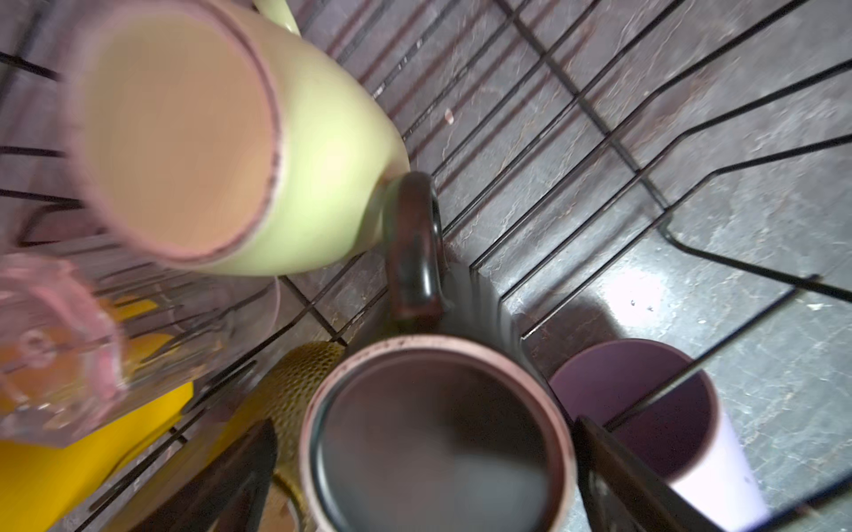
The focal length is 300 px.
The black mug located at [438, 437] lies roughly 1.1 cm from the fingertips.
